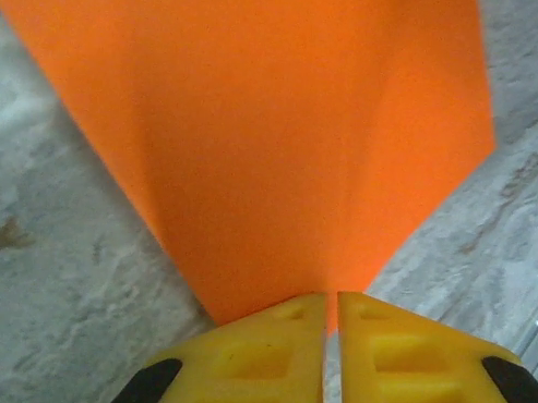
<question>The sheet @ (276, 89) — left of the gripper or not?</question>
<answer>Yes</answer>
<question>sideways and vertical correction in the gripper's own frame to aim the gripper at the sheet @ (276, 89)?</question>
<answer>Left 0.4 inches, up 1.9 inches</answer>
